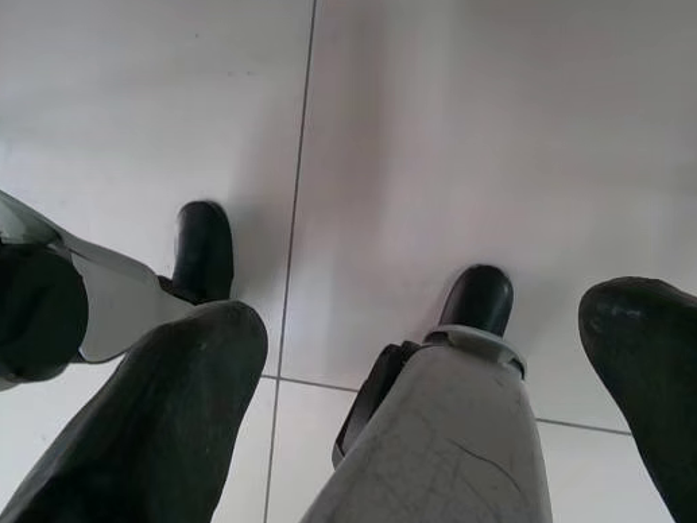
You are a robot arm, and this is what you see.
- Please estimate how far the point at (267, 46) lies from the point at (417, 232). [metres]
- 0.277 m
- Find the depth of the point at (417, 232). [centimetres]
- 60.6 cm
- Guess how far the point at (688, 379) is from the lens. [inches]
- 2.8 in
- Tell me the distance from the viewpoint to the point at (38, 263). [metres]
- 0.324 m
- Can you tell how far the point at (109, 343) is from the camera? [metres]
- 0.394 m
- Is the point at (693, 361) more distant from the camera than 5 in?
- no
